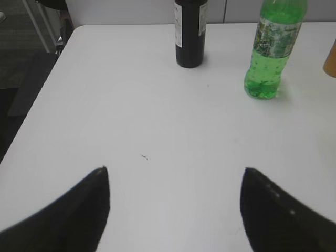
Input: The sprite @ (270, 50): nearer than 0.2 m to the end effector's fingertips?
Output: No.
